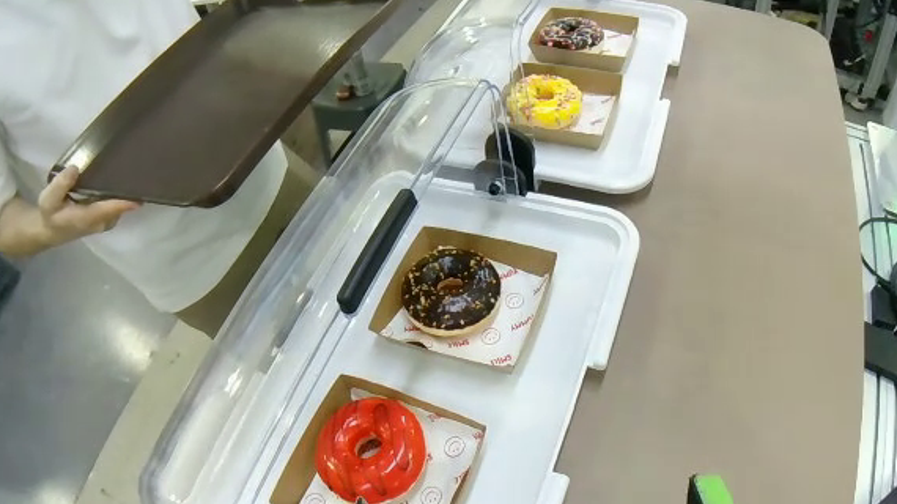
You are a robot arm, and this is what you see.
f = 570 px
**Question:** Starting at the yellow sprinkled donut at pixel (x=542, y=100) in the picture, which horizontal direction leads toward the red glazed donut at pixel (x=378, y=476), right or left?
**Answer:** left

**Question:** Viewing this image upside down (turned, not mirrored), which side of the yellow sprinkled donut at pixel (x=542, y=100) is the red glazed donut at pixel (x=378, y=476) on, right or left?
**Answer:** right

